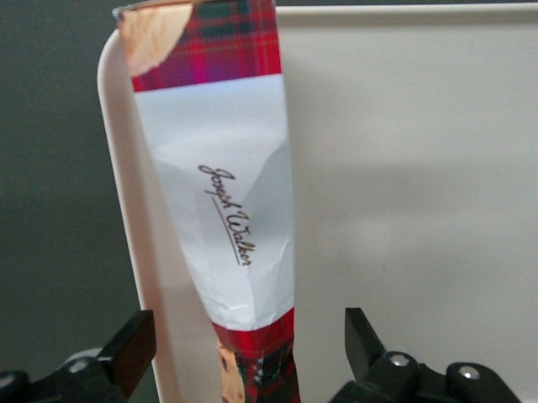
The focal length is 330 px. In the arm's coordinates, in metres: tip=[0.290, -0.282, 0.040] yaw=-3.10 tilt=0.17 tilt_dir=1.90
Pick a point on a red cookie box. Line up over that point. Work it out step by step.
Red cookie box: pixel (224, 227)
Going straight down, the gripper lands at: (247, 310)
Gap right in the picture ~ -0.004 m
Gap up in the picture ~ 0.061 m
Picture right, in the arm's axes = (cos(yaw), sin(yaw)) = (cos(-3.10), sin(-3.10)) = (-0.999, -0.042)
Picture up, in the arm's axes = (-sin(yaw), cos(yaw)) = (0.042, -0.999)
Move = gap right * picture right + gap up * picture up = -0.004 * (-0.999, -0.042) + 0.061 * (0.042, -0.999) = (0.007, -0.061) m
New position = tip + move = (0.290, -0.282) + (0.007, -0.061) = (0.297, -0.343) m
Distance to move = sqrt(0.007**2 + (-0.061)**2) = 0.061 m
Lined up to begin with (within 0.02 m)? 0.061 >= 0.02, so no
